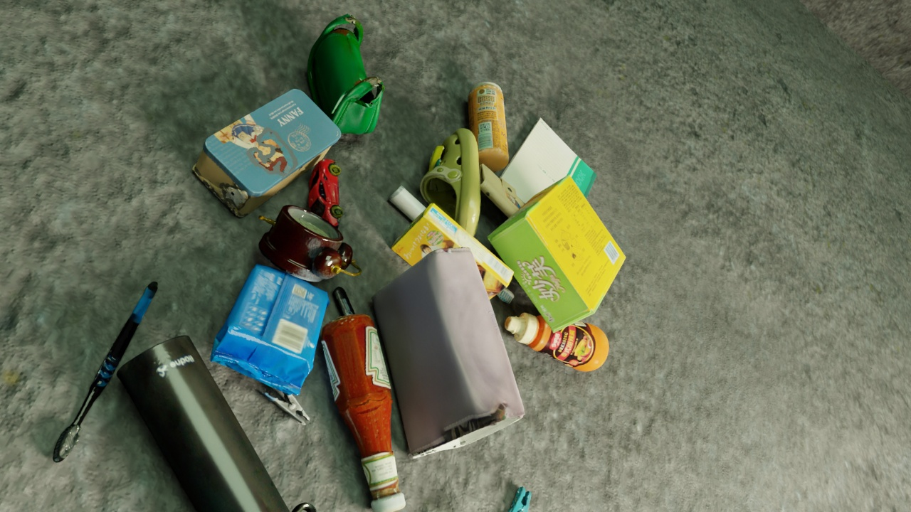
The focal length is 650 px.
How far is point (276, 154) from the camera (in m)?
0.752
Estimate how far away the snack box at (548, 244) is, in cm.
91.3
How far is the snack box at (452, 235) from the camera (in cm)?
83.7
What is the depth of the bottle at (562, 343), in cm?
89.7
